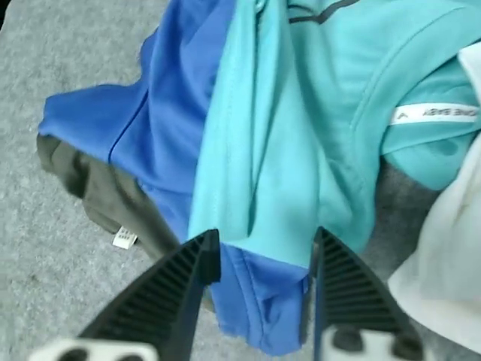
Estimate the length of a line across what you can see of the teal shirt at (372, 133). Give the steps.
Physical size ≈ 13.5 cm
Edges: (204, 133), (473, 133)
Size in pixels = 473 - 204 = 269 px
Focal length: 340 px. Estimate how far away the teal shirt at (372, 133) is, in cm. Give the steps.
Distance from the camera = focal length · physical size / size in pixels = 340 · 13.5 / 269 = 17.1 cm
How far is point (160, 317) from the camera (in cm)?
8.7
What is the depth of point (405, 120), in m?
0.19
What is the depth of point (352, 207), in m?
0.17
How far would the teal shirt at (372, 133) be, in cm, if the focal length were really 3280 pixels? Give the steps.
Distance from the camera = focal length · physical size / size in pixels = 3280 · 13.5 / 269 = 164.6 cm
